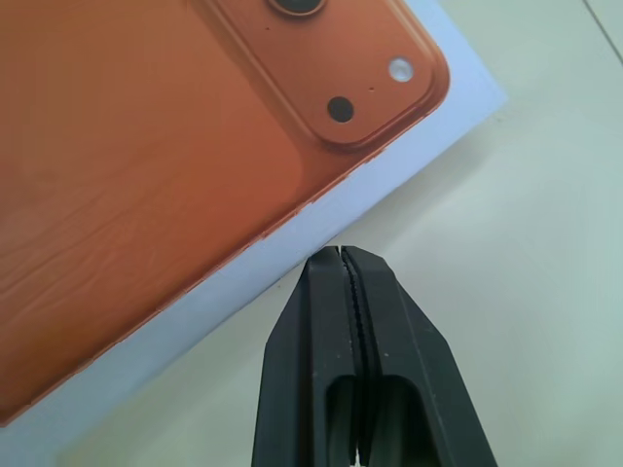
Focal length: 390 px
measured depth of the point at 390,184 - 104 mm
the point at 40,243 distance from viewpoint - 87 mm
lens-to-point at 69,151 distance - 96 mm
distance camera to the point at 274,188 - 101 mm
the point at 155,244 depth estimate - 93 mm
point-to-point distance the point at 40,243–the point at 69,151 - 25 mm
